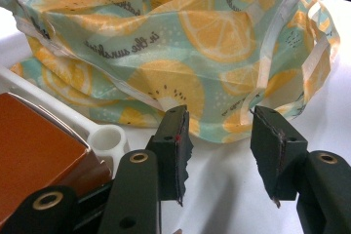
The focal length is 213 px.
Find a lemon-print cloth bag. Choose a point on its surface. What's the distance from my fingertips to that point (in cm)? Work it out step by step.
Where the fingertips would meet: at (218, 131), depth ≈ 11.4 cm
Lemon-print cloth bag: at (189, 58), depth ≈ 9.5 cm
Ahead = object depth - fingertip depth = 9.5 - 11.4 = -1.9 cm
Right of the fingertips ≈ -1.5 cm
Down from the fingertips ≈ -3.4 cm
Total distance = √(ahead² + right² + down²) = √((-1.9)² + (-1.5)² + (-3.4)²) = 4.2 cm
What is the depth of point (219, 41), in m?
0.099
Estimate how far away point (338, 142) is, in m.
0.148
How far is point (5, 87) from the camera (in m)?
0.127
